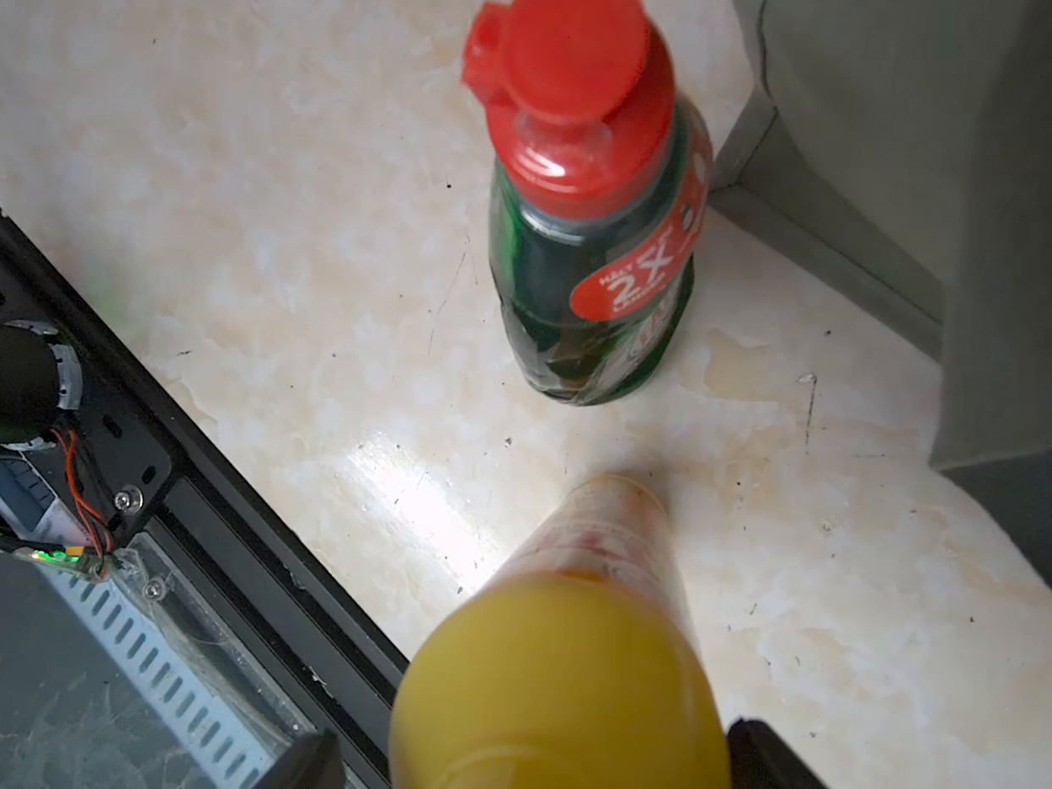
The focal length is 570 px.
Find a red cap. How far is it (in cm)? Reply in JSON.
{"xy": [568, 63], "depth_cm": 8.0}
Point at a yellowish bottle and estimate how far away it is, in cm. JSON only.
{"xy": [557, 729], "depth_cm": 7.4}
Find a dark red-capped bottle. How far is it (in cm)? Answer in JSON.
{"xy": [601, 144], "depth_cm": 8.9}
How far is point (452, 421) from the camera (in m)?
0.297
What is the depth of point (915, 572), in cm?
25.6
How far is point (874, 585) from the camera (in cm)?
25.9
